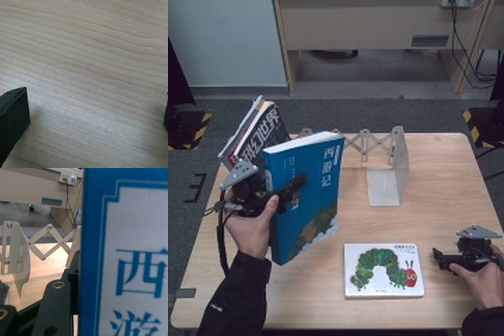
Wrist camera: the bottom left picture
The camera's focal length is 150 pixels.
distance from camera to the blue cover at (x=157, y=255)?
The camera is 4.8 cm from the blue cover at (x=157, y=255).

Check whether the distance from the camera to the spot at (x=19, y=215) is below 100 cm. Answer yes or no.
no

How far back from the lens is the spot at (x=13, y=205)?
Depth: 210.6 cm.

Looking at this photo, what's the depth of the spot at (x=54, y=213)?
Depth: 213.9 cm.

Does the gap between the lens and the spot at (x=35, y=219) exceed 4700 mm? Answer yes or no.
no

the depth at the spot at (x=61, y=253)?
Approximately 52.0 cm.

